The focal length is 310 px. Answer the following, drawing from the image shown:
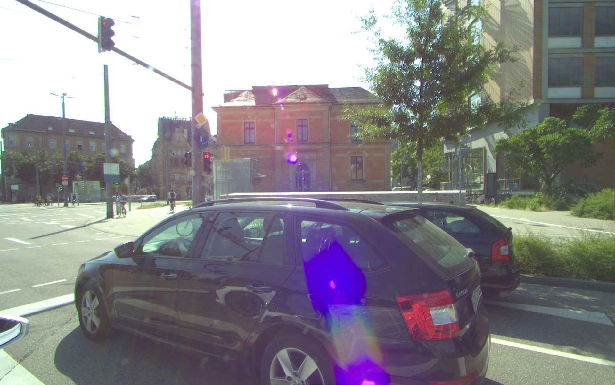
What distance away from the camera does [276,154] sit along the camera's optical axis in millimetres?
35506

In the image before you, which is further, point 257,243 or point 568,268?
point 568,268

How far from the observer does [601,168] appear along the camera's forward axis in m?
22.4

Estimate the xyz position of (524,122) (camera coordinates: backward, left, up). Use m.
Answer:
(-6.08, -4.19, 1.42)

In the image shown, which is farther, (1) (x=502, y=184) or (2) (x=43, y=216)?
(1) (x=502, y=184)

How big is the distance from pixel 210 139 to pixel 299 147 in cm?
2379

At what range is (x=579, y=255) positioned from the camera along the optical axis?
575 cm

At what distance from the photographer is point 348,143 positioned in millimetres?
35717

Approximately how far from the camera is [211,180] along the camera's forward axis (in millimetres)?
24069

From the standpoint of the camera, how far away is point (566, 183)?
21885mm

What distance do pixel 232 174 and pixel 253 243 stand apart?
24.1 metres

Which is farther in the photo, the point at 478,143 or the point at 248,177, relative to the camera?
the point at 478,143

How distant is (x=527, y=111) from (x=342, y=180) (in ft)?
98.1

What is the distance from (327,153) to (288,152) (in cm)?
435

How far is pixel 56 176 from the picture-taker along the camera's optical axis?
228 feet

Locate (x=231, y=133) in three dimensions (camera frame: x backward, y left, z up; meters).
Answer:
(-36.54, 8.90, 7.22)

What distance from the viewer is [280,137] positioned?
116 ft

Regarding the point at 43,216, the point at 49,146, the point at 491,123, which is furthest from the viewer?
the point at 49,146

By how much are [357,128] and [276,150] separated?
26.9 m

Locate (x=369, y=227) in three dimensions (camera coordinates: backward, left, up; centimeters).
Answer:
(-204, -40, -18)

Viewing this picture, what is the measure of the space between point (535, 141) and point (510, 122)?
1967cm

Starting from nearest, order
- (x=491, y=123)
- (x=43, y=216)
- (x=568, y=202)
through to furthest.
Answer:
(x=491, y=123) < (x=568, y=202) < (x=43, y=216)

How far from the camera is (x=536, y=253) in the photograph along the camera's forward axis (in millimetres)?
6007
